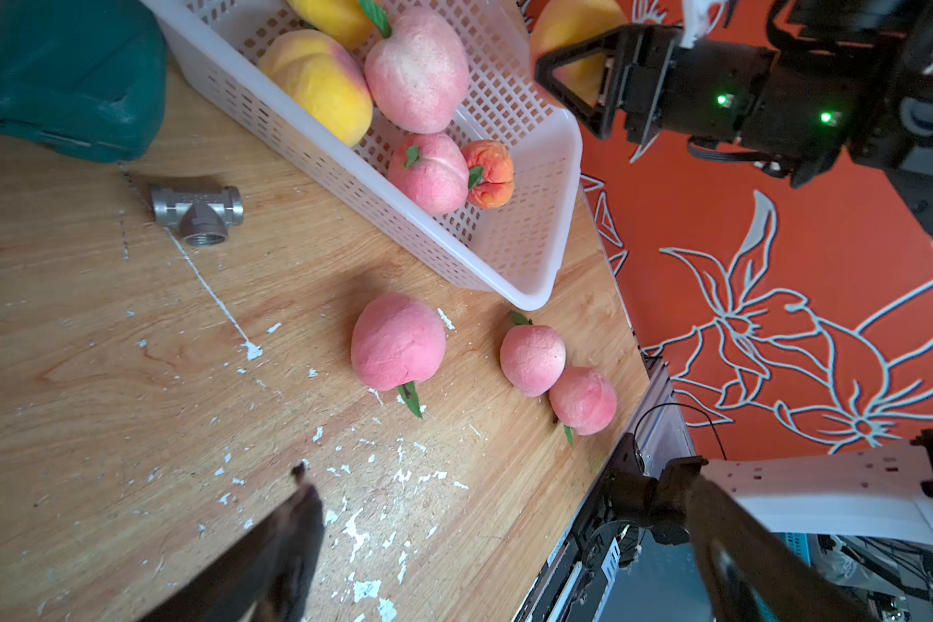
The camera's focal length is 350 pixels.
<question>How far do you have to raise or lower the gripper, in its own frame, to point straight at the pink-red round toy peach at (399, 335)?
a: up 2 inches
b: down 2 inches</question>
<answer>b</answer>
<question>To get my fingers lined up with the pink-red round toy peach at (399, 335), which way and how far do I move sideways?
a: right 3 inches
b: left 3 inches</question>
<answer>b</answer>
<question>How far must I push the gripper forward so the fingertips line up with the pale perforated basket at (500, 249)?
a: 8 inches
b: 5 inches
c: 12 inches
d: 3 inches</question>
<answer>c</answer>
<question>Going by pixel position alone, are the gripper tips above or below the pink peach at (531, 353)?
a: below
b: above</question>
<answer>a</answer>
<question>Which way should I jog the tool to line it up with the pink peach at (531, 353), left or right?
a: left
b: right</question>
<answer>b</answer>
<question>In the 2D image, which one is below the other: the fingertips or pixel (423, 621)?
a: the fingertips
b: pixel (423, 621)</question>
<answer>b</answer>
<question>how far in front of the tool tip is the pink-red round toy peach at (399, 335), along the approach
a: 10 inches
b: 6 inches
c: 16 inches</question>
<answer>b</answer>
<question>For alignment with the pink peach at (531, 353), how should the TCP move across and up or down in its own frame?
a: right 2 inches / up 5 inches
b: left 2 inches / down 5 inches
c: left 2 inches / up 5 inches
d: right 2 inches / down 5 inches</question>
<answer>d</answer>
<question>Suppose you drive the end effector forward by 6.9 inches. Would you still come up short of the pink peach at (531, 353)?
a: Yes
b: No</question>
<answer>a</answer>
